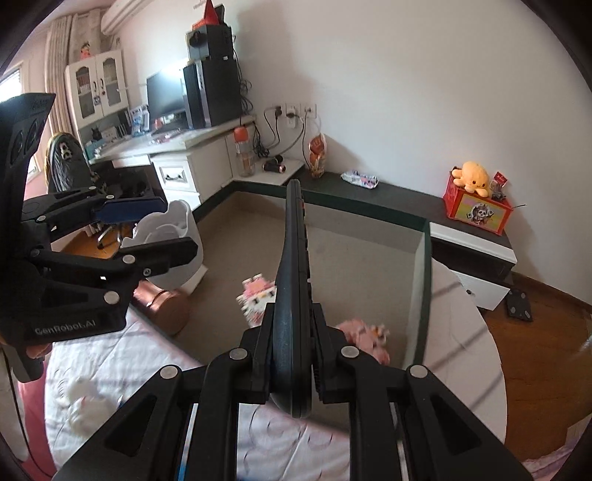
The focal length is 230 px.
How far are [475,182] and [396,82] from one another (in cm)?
57.3

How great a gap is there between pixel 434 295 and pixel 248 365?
230mm

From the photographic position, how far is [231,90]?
0.948m

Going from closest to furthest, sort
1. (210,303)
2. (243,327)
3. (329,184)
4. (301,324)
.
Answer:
(301,324), (243,327), (210,303), (329,184)

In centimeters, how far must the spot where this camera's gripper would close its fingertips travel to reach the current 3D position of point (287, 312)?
4.5

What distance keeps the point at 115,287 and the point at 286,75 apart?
127.8cm

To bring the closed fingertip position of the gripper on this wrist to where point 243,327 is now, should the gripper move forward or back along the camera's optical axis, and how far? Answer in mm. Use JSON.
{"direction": "forward", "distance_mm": 80}

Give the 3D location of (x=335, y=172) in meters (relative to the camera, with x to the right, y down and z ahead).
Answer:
(0.240, -0.447, 1.195)

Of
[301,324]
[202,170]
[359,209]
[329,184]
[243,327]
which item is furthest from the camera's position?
[329,184]

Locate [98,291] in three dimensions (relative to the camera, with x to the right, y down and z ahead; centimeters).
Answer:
(-8.2, 1.6, 7.0)

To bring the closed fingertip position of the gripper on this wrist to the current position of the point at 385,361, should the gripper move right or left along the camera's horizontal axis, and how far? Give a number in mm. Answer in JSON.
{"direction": "right", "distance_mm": 73}

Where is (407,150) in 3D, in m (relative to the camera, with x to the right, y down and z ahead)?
(0.577, -0.515, 0.950)

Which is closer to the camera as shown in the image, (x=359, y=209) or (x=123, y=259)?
(x=123, y=259)

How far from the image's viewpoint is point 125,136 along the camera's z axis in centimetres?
154.7

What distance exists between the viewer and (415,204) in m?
0.947

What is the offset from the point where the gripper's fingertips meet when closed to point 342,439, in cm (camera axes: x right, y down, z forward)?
(3.8, 10.8, 0.0)

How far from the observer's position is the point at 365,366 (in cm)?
6.6

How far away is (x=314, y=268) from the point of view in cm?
26.3

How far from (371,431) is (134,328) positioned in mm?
264

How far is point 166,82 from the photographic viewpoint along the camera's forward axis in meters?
1.011

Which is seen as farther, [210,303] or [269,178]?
[269,178]

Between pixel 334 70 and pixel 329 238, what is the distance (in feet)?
3.381

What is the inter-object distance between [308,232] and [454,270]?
0.851 metres

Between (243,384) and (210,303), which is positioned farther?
(210,303)

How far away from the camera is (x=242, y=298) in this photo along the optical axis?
21.6 centimetres

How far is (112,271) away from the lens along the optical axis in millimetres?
83

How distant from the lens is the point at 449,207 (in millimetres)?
873
